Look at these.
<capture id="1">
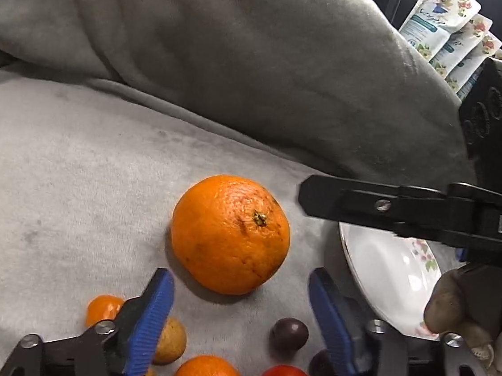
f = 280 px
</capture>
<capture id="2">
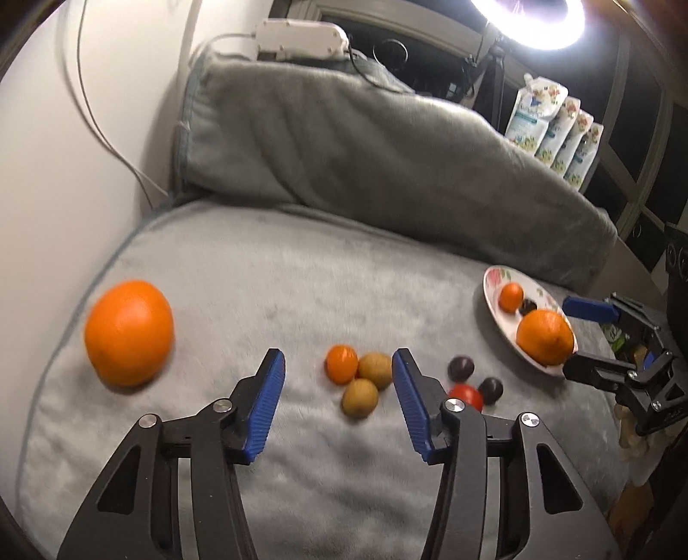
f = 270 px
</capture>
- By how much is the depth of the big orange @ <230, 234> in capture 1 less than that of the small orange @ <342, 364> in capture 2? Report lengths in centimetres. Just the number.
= 4.4
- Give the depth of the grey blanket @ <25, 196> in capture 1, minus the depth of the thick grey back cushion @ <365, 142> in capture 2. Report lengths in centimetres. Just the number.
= -13.7
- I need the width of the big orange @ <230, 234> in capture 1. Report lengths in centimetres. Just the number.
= 6.6
